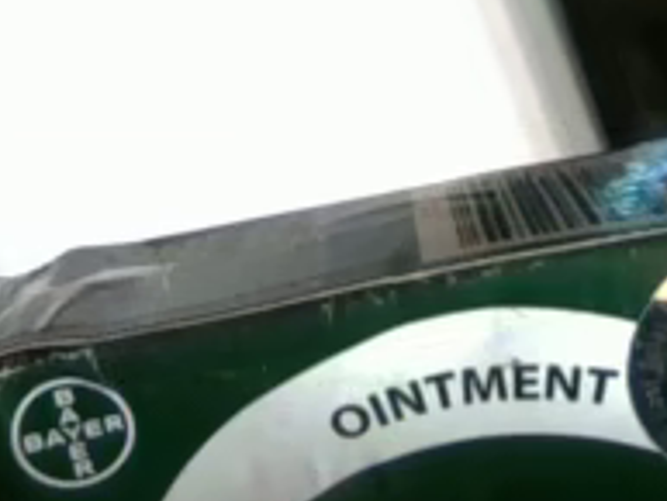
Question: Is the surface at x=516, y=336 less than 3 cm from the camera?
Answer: no

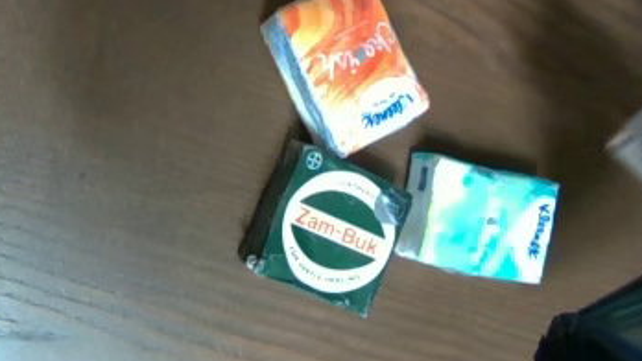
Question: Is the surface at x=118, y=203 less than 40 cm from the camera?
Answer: yes

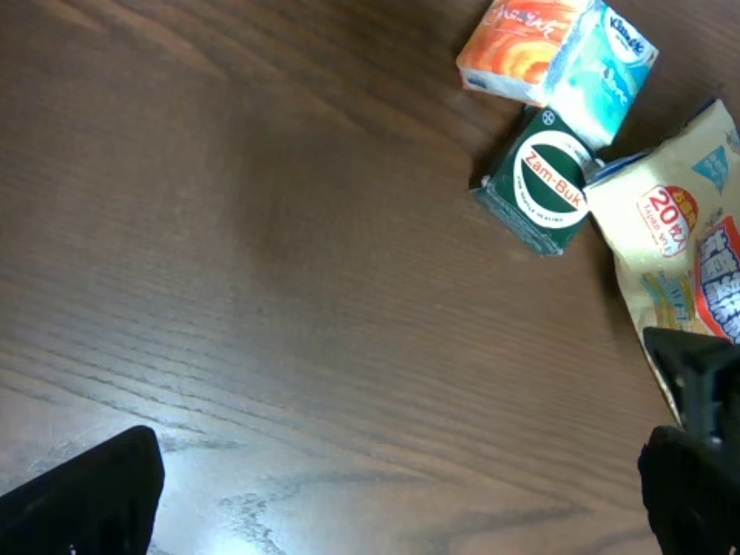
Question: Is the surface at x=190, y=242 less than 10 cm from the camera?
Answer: no

